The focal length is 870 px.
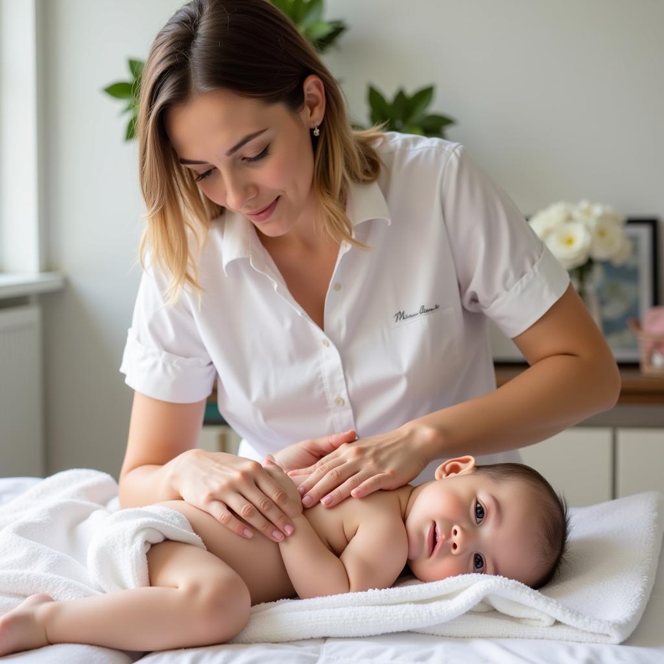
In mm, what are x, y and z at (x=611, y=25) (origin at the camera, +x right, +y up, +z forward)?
(1051, 1150, 3275)

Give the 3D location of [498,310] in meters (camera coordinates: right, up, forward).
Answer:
(0.31, 0.04, 1.64)

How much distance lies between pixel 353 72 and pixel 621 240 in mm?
1209

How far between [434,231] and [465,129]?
6.05 ft

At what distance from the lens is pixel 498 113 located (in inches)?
132

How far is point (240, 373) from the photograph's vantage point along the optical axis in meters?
1.71

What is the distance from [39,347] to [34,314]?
0.48 ft

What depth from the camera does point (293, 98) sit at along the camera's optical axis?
152cm

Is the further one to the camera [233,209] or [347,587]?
[233,209]

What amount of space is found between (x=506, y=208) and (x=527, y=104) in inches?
73.2

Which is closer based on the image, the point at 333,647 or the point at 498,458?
the point at 333,647

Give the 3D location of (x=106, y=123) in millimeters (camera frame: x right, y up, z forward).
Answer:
(-912, 842, 3521)

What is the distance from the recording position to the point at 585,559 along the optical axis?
139 centimetres

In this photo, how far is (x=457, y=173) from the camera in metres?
1.65

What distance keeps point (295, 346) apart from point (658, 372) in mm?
1835

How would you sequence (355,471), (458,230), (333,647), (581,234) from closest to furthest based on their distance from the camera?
(333,647)
(355,471)
(458,230)
(581,234)

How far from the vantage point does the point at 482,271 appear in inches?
64.8

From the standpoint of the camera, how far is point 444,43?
3.35 metres

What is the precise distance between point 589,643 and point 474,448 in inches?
17.0

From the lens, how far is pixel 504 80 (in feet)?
11.0

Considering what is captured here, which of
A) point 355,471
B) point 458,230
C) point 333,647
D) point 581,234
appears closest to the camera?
point 333,647

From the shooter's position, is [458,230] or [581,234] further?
[581,234]

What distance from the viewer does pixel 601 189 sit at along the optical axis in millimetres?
3352
